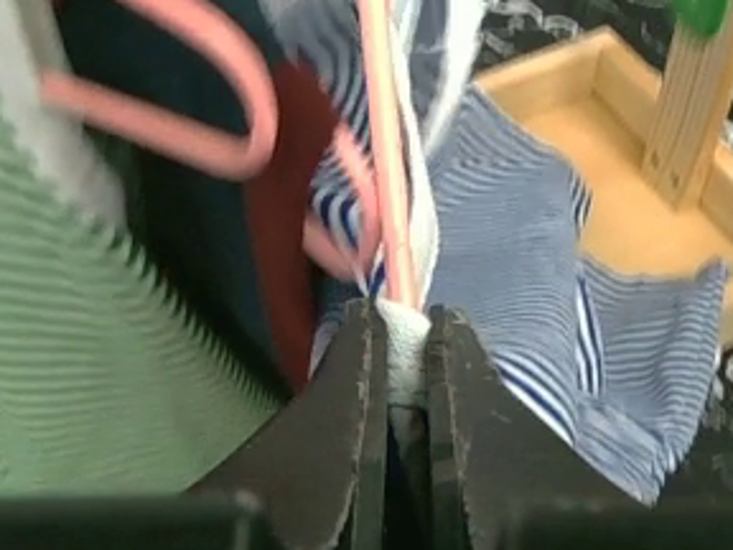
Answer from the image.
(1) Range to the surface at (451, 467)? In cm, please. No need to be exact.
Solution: 9
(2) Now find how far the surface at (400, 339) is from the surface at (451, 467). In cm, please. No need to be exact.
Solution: 4
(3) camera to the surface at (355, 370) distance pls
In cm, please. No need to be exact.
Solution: 11
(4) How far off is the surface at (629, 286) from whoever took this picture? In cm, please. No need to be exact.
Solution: 58
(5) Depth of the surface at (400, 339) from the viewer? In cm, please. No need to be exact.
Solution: 13
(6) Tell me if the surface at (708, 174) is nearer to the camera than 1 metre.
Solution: Yes.
